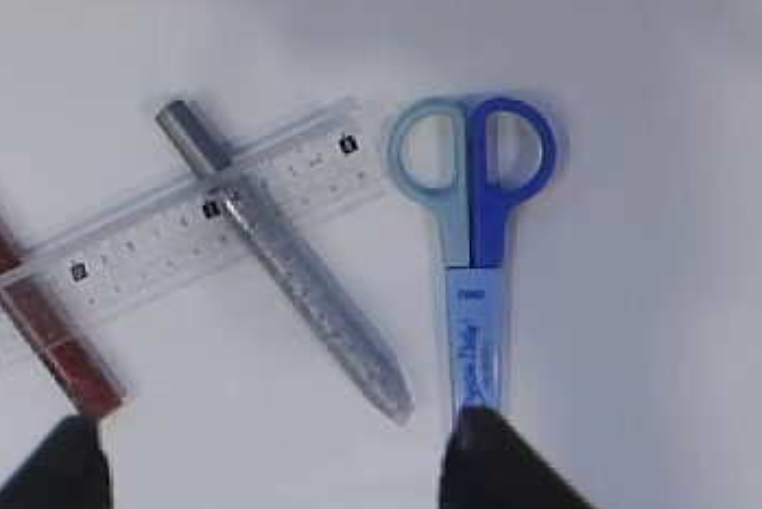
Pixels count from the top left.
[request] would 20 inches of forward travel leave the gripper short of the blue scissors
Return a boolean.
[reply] false
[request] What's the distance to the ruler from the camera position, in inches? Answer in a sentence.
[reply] That's 14.0 inches.
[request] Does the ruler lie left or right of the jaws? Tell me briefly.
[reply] From what I can see, left.
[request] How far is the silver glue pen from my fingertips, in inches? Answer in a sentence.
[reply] That's about 9.1 inches.
